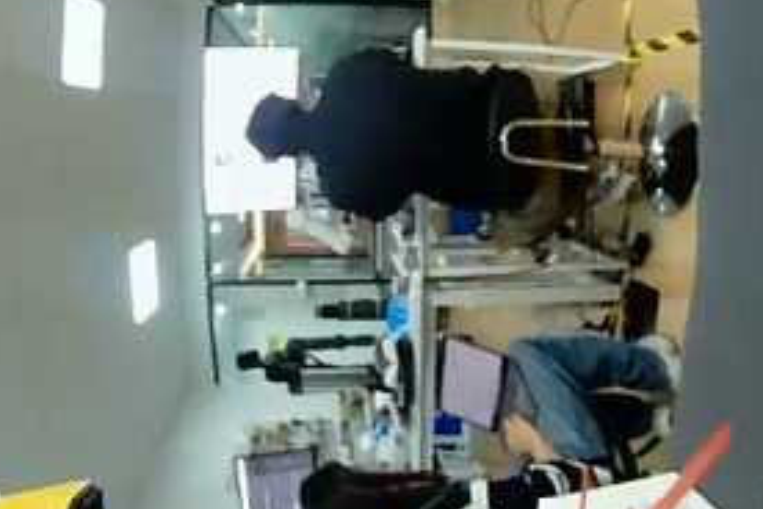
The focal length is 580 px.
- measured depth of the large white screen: 193.8 cm
